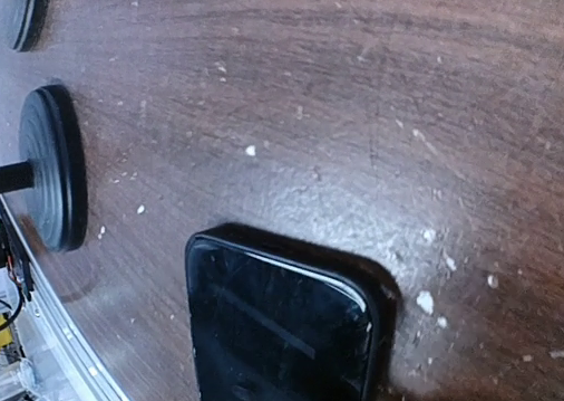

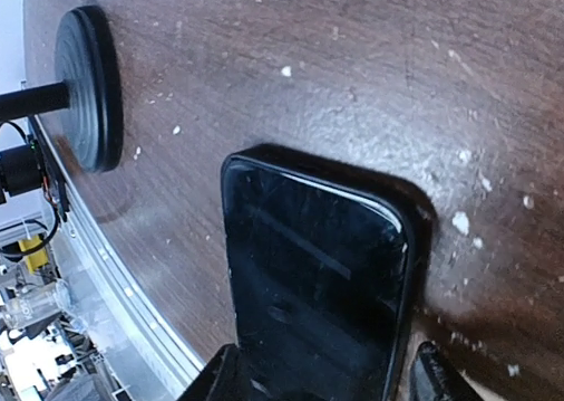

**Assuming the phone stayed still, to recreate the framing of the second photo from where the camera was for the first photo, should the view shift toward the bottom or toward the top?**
Toward the bottom

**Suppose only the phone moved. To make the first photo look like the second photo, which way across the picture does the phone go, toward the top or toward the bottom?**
Toward the top

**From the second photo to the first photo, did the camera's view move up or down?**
Up

